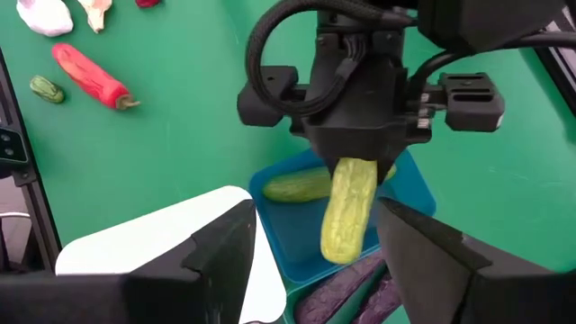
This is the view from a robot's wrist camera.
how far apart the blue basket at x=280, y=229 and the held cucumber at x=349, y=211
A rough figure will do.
About 19 cm.

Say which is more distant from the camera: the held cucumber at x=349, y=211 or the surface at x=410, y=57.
The surface at x=410, y=57.

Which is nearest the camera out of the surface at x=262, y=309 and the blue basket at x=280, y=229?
The surface at x=262, y=309.

